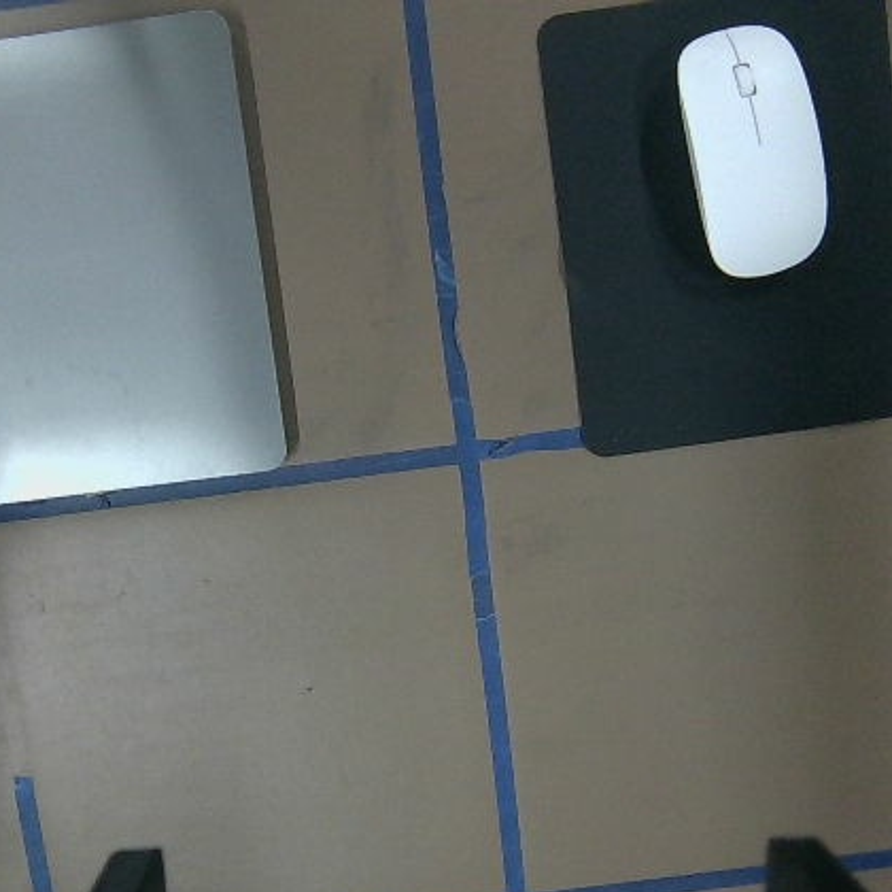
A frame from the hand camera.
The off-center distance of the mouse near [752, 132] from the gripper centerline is 6.0 in right.
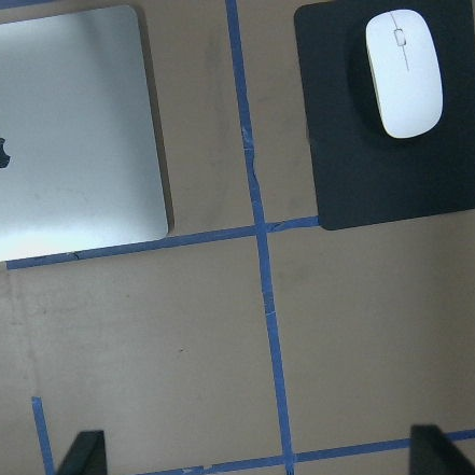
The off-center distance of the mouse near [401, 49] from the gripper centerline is 5.9 in right.
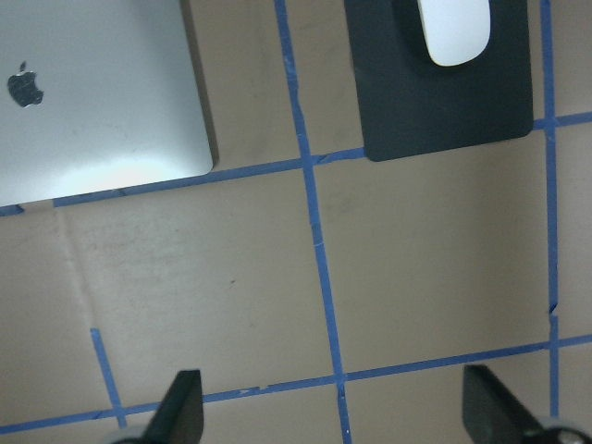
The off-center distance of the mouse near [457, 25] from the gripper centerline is 4.9 in right.
